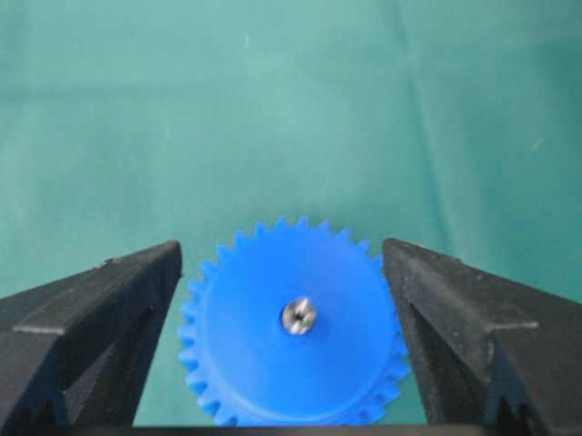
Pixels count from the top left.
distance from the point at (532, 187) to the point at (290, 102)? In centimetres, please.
Around 10.6 centimetres.
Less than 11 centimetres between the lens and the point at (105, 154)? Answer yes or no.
no
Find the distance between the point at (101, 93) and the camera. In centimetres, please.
Roughly 25.9 centimetres from the viewpoint.
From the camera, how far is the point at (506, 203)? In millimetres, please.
The camera is 236 millimetres from the point at (506, 203).
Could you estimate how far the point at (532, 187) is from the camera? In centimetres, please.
About 23.8 centimetres from the camera.
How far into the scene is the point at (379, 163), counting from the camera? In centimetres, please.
Around 24.4 centimetres.
